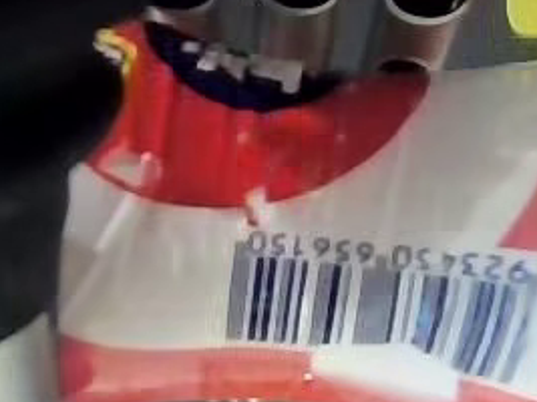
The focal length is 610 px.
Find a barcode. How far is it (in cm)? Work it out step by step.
Position in the image: (288, 300)
Endpoints: (229, 309), (532, 319)
Apparent span = √((532 - 229)² + (319 - 309)²) = 303 px
Physical span ≈ 4.1 cm
Distance = focal length × physical span / apparent span = 610 × 4.1 / 303 = 8.3 cm
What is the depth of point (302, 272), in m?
0.09
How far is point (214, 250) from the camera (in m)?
0.09
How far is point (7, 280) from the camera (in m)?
0.07
